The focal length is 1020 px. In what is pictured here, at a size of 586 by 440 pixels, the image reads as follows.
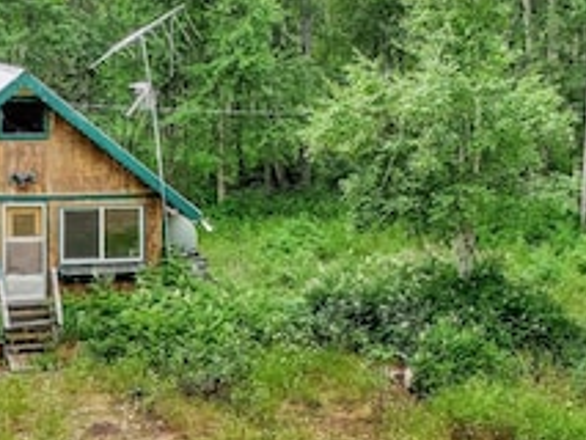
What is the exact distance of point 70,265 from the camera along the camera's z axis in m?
17.9

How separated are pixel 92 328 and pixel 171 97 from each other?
1289 cm

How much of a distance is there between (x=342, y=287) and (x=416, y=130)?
3.05m

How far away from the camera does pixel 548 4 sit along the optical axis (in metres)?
27.8

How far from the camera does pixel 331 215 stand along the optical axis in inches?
1067

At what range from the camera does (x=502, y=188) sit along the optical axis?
18088mm

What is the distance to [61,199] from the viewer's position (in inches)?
698

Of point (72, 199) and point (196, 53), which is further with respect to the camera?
point (196, 53)

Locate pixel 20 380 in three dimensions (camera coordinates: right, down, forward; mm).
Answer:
(-3948, 2326, 14600)

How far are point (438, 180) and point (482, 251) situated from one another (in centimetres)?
591

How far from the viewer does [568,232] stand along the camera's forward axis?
24611 millimetres

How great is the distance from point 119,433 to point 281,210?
50.0ft

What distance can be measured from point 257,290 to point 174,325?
99.9 inches

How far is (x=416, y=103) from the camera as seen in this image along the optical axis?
17429 mm

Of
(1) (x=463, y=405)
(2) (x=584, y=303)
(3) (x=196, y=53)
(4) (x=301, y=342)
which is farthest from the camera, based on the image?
(3) (x=196, y=53)

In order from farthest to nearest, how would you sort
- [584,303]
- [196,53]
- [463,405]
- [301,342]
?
[196,53], [584,303], [301,342], [463,405]

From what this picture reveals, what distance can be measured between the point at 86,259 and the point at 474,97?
735cm

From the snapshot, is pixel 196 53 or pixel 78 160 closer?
pixel 78 160

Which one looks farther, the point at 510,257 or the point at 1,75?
the point at 510,257

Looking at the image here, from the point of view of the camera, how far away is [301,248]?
76.3 feet

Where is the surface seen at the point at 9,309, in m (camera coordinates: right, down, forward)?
(-4.68, 1.47, 16.60)

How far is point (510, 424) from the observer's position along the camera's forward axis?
1312cm

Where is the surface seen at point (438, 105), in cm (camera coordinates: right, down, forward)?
(245, -194, 1737)
